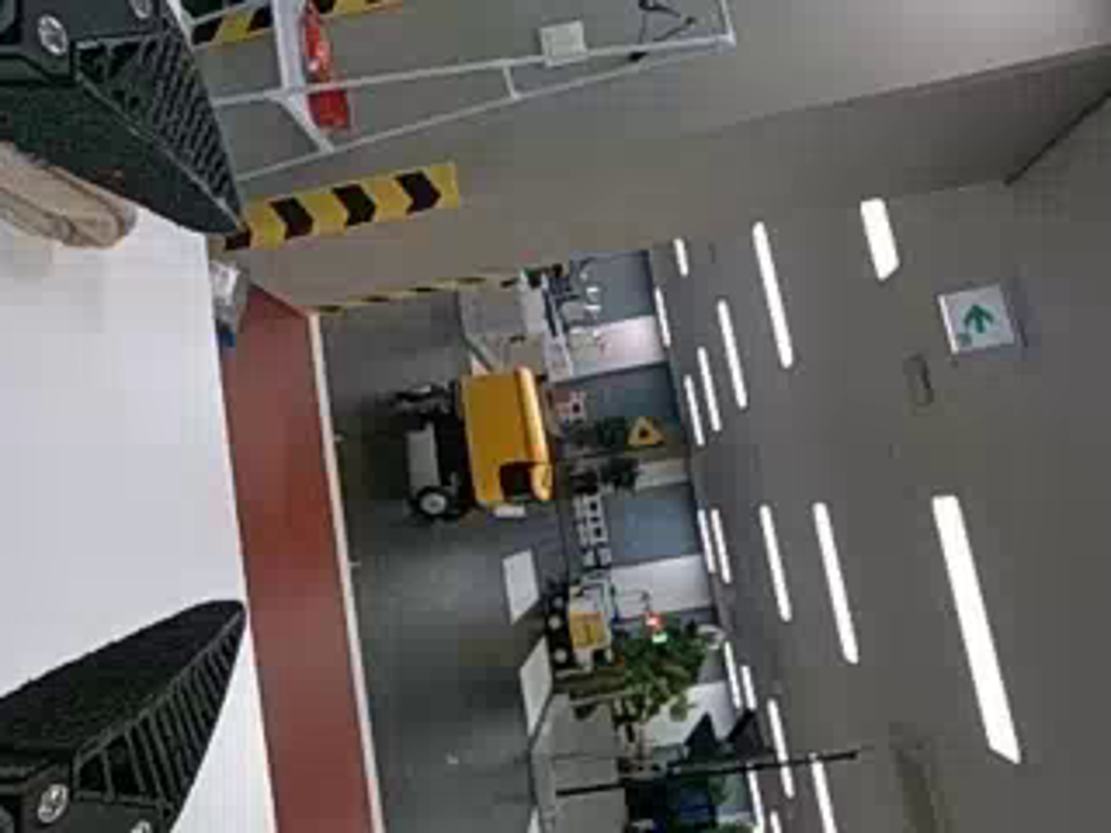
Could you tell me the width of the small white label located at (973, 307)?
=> Roughly 0.7 feet.
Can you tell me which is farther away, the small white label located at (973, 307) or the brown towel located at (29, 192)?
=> The small white label.
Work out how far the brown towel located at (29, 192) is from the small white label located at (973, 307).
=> Roughly 10.2 feet.
